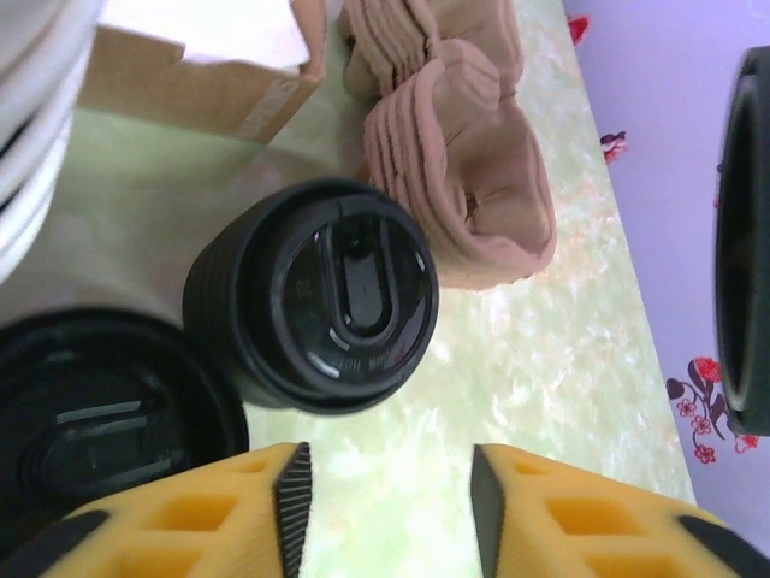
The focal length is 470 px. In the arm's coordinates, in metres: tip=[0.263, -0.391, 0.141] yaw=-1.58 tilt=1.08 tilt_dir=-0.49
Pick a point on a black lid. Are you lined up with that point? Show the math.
Black lid: pixel (113, 406)
Going straight down, the gripper lands at: (211, 450)
Error right in the image ≈ -0.031 m
Error up in the image ≈ 0.013 m
Image right, in the arm's axes = (cos(yaw), sin(yaw)) = (cos(-1.58), sin(-1.58)) = (-0.009, -1.000)
Image up, in the arm's axes = (-sin(yaw), cos(yaw)) = (1.000, -0.009)
Move = error right × image right + error up × image up = -0.031 × (-0.009, -1.000) + 0.013 × (1.000, -0.009) = (0.013, 0.031) m
Goal = tip + move = (0.263, -0.391) + (0.013, 0.031) = (0.276, -0.360) m
Length of the move = √(0.013² + 0.031²) = 0.034 m
Lined up (within 0.02 m)? 0.034 ≥ 0.02, so no
